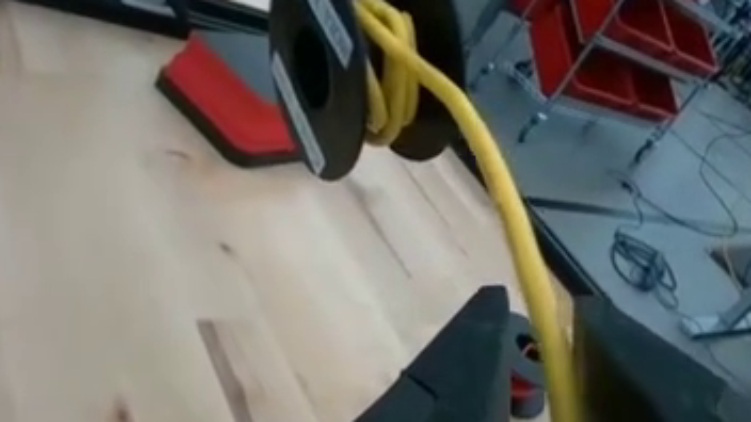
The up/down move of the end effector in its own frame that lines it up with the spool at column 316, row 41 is 0.029 meters up.
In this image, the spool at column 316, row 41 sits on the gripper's left.
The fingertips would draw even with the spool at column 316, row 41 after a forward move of 0.109 meters.
